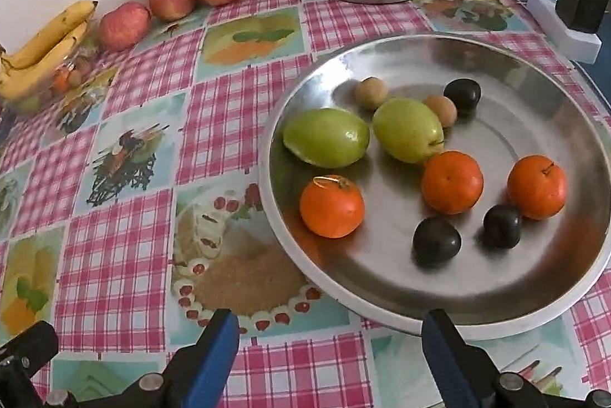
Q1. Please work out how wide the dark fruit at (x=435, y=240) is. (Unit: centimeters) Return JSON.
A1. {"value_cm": 2.7}

